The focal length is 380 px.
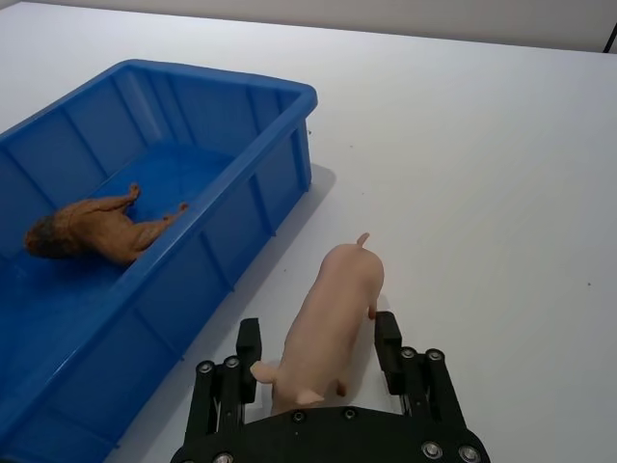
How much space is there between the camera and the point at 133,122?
1.045 ft

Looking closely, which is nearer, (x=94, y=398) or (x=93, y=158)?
(x=94, y=398)

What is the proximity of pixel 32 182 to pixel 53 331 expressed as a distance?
0.352 ft

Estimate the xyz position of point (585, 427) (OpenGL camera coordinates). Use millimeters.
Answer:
(122, -85, -164)

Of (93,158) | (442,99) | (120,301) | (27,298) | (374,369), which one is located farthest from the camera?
(442,99)

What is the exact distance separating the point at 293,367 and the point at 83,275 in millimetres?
172

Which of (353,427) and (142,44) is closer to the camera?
(353,427)

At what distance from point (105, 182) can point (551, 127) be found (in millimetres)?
363

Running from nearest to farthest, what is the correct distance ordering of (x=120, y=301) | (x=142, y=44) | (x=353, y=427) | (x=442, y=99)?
(x=353, y=427)
(x=120, y=301)
(x=442, y=99)
(x=142, y=44)

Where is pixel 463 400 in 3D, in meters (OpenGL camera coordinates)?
(0.073, -0.079, -0.176)

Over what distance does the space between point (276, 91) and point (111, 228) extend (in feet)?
0.446

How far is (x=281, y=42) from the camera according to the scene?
46.5cm

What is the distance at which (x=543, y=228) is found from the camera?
0.237 metres

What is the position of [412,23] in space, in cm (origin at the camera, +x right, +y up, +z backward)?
(12.3, 24.4, -44.0)

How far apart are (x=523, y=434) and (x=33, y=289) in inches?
11.41

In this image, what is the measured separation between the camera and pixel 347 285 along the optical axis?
0.173 m

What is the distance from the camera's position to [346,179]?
0.947 feet

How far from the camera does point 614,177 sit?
25.8 cm

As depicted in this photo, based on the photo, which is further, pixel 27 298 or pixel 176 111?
pixel 176 111

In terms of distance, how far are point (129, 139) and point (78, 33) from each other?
398mm

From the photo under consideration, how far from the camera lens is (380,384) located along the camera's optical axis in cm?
18.7

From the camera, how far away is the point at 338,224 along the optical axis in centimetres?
25.9

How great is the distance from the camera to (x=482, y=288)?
214 mm
